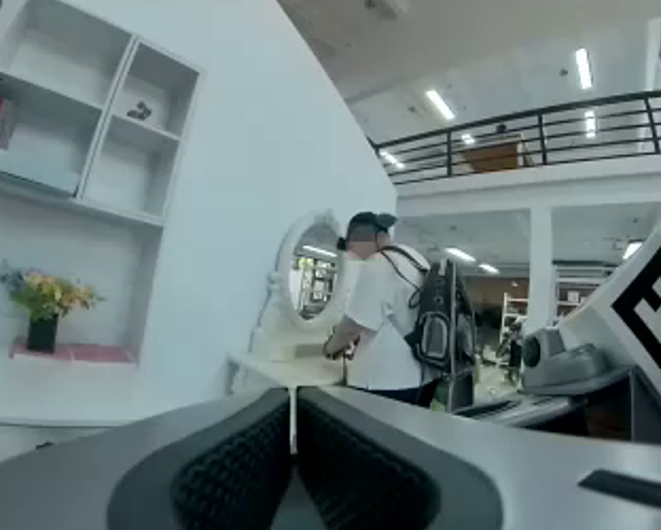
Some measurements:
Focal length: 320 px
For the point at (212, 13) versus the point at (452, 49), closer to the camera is the point at (212, 13).
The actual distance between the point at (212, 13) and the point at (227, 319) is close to 5.1 feet.
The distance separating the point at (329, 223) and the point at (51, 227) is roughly 4.7 feet.
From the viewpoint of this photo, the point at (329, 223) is 6.3 feet away.
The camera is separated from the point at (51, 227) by 2.8 feet.
